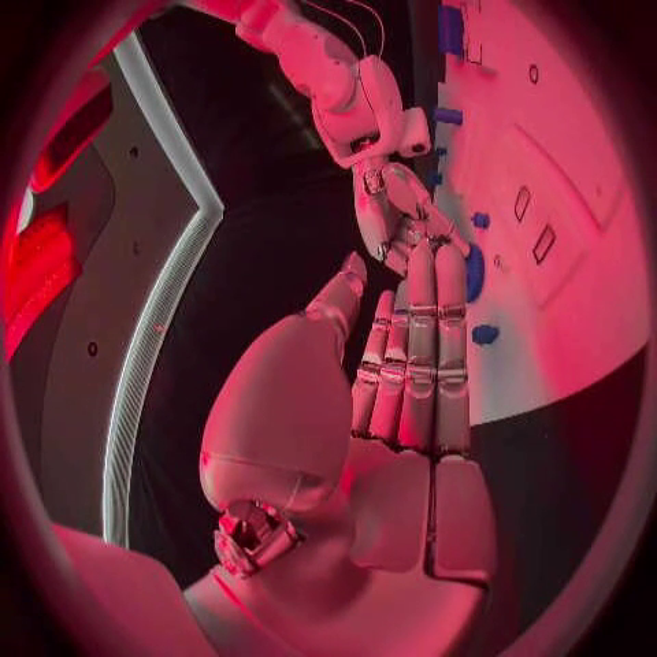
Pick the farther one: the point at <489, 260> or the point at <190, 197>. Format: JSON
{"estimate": "point at <190, 197>"}
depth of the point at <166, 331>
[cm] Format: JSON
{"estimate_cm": 105.1}
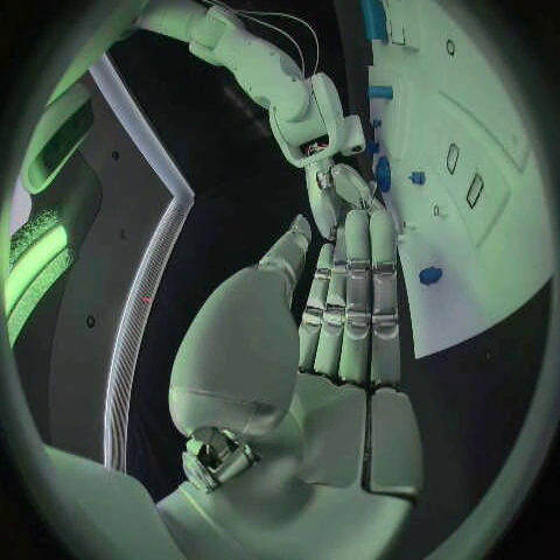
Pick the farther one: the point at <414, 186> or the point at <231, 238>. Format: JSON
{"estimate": "point at <231, 238>"}
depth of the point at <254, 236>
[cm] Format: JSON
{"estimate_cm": 79.2}
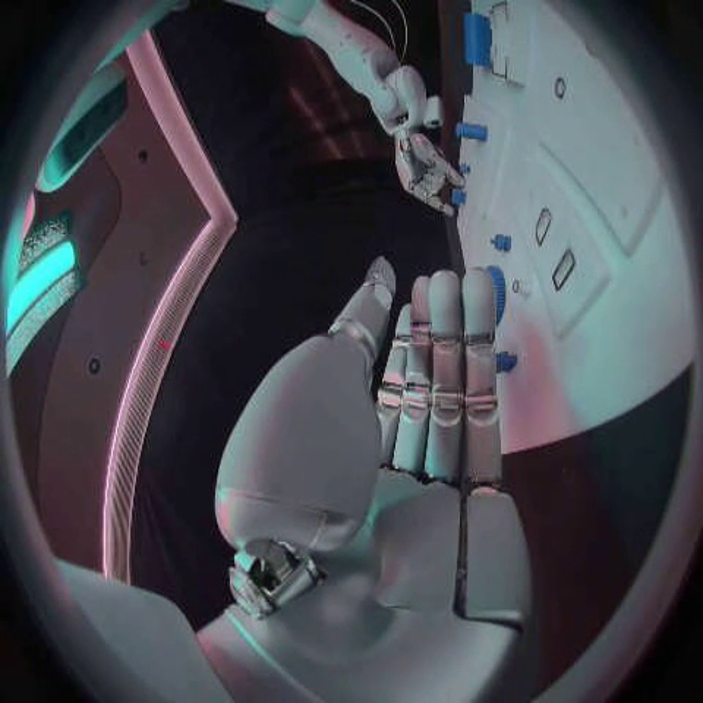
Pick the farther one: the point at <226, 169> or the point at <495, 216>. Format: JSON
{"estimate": "point at <226, 169>"}
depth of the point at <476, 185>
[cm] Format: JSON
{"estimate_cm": 22.3}
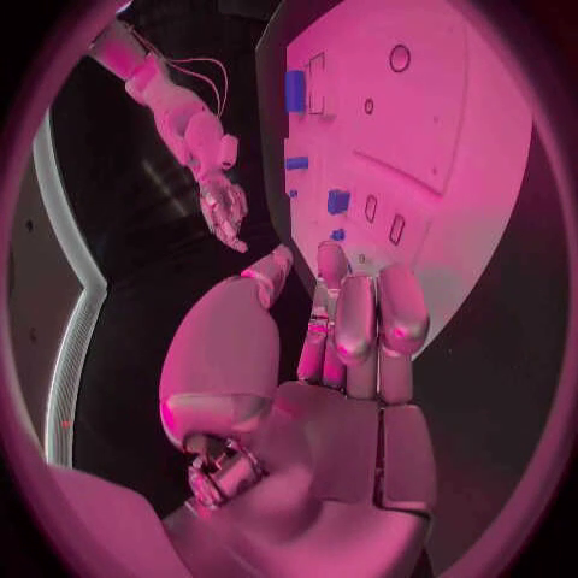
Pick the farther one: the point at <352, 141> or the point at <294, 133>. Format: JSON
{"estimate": "point at <294, 133>"}
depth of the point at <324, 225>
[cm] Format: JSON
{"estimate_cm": 26.7}
